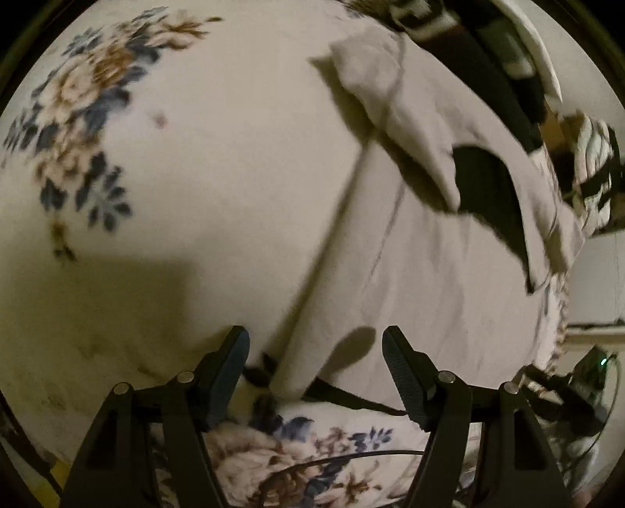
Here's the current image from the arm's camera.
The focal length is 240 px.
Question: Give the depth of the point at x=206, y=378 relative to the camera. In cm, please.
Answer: I'd estimate 7.1 cm.

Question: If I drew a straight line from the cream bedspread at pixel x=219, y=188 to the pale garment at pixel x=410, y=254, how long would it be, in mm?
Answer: About 110 mm, straight-line.

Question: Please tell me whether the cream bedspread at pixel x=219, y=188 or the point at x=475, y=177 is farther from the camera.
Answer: The point at x=475, y=177 is deeper.

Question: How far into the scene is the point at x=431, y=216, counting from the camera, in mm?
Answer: Looks like 139 mm.

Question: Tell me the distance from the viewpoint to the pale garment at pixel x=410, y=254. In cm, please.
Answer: About 13.5 cm.

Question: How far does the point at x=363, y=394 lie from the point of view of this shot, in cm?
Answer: Somewhere near 13.3 cm.

